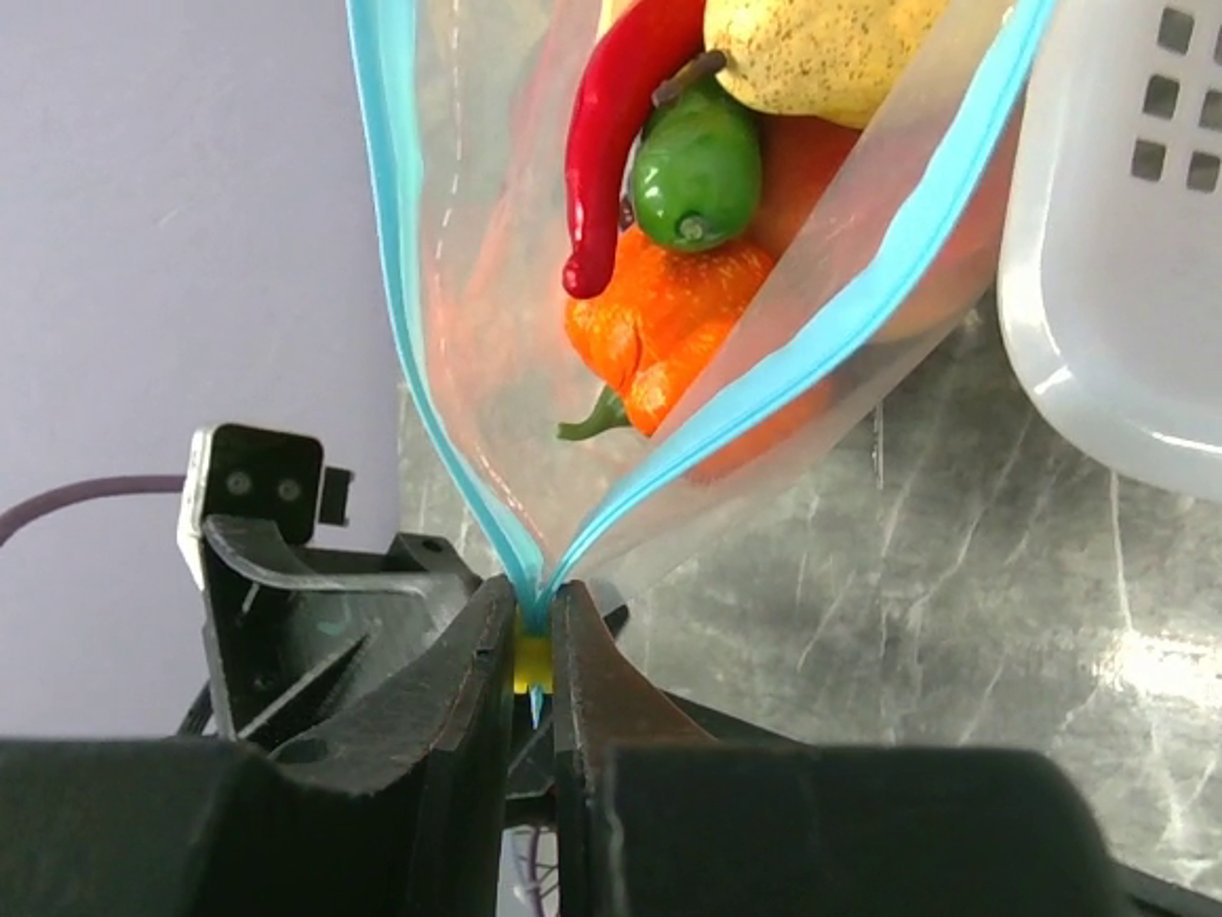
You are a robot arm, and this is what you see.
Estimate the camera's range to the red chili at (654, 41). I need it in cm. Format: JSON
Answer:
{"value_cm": 17.7}
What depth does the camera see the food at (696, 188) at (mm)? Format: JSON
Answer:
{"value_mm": 176}
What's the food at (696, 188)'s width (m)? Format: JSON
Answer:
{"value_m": 0.028}
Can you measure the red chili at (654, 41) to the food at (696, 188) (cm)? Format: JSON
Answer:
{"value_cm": 3.3}
